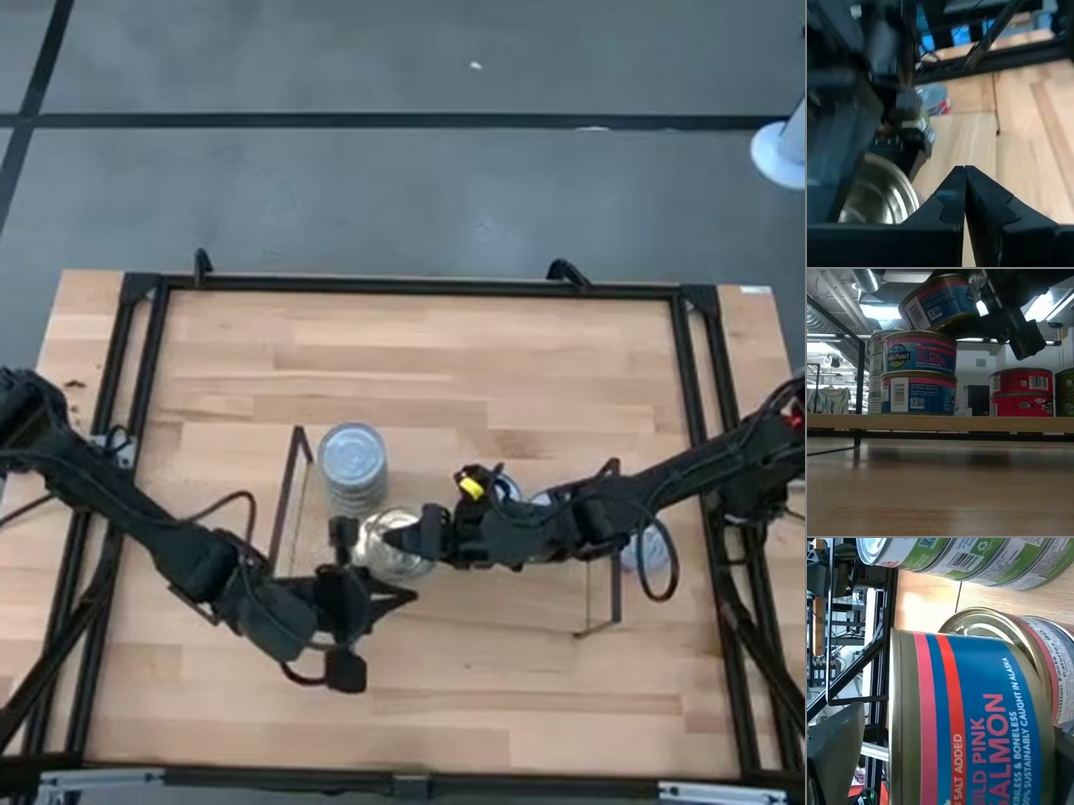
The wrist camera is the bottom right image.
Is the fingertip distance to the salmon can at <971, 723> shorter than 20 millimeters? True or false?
false

